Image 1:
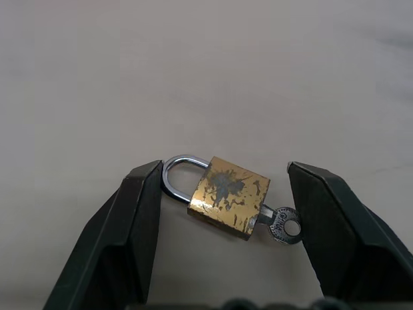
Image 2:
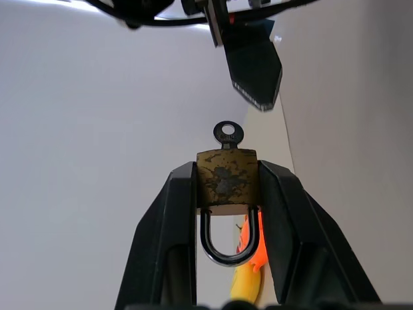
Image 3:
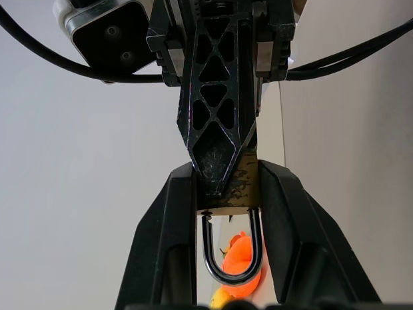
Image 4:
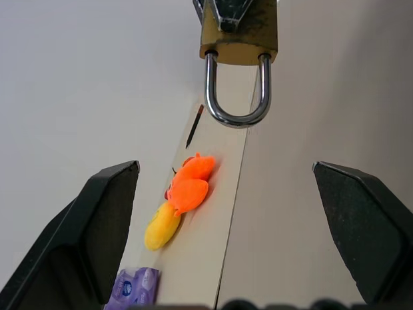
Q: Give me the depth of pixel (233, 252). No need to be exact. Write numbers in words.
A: twenty-five centimetres
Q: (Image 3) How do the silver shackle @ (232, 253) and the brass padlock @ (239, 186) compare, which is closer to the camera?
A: the brass padlock
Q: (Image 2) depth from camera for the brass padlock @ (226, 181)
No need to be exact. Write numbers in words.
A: nine centimetres
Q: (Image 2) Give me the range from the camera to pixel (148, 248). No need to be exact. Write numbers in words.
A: six centimetres
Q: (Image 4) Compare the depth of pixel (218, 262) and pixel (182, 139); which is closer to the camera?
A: pixel (218, 262)
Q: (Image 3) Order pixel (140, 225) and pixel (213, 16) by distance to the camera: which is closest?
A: pixel (140, 225)
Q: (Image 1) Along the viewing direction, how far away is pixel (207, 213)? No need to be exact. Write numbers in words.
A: nine centimetres
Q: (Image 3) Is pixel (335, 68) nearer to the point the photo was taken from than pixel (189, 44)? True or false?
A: false
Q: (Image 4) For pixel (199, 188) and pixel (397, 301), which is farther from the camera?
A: pixel (199, 188)
